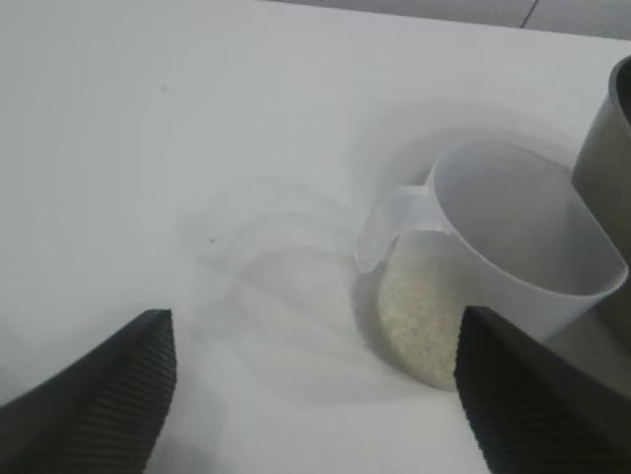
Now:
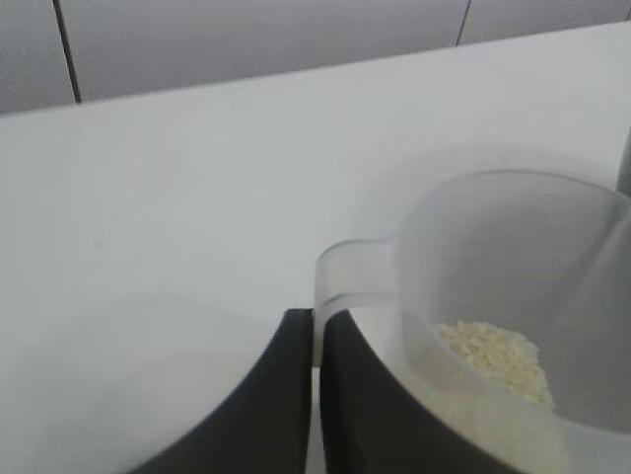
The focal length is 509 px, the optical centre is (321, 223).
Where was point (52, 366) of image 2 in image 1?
[98, 151]
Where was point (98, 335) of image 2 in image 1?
[136, 141]
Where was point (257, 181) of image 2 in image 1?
[293, 69]
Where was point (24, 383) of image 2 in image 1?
[75, 156]
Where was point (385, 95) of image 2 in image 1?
[429, 33]
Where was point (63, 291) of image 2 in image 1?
[117, 104]
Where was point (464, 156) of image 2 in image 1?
[480, 100]
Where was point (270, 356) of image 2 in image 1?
on the gripper
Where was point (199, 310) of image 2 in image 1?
[218, 147]
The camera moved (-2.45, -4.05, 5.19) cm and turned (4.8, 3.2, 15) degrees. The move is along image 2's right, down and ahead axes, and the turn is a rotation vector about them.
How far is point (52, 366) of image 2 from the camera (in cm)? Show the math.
In image 1: (98, 151)
Lens distortion: small
Corrected for the turn = (98, 151) rotated by (-4.8, -3.2, -15) degrees = (59, 257)
Shift in y = 257 - 366 = -109 px
Pixels from centre = 257 - 223 = 34 px
Depth = (focal length · move down - pixels from centre · move ahead) / shift = (509 · (-4.05) - 34 · 5.19) / (-109) = (-2061.45 - 176.46) / (-109) = -2237.91 / (-109) = 20.5 cm
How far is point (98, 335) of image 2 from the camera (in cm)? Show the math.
In image 1: (136, 141)
Lens distortion: small
Corrected for the turn = (136, 141) rotated by (-4.8, -3.2, -15) degrees = (95, 237)
Shift in y = 237 - 335 = -98 px
Pixels from centre = 237 - 223 = 14 px
Depth = (focal length · move down - pixels from centre · move ahead) / shift = (509 · (-4.05) - 14 · 5.19) / (-98) = (-2061.45 - 72.66) / (-98) = -2134.11 / (-98) = 21.8 cm
